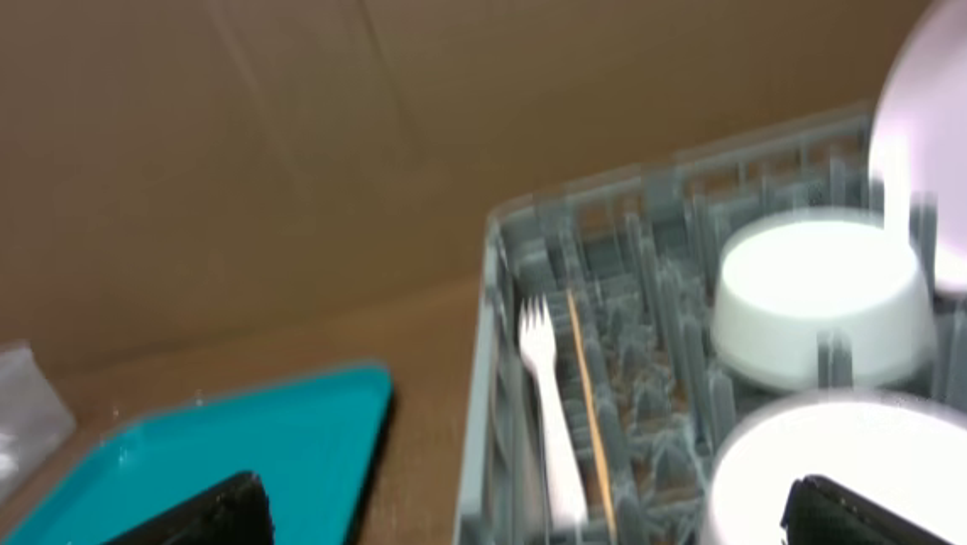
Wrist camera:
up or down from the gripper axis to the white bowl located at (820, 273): Down.
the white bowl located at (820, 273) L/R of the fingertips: Right.
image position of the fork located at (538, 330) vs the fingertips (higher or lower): Higher.
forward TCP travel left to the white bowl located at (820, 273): 20 centimetres.
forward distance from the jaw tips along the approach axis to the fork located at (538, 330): 26 centimetres.
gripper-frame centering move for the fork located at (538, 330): 1 centimetre right, 10 centimetres down.
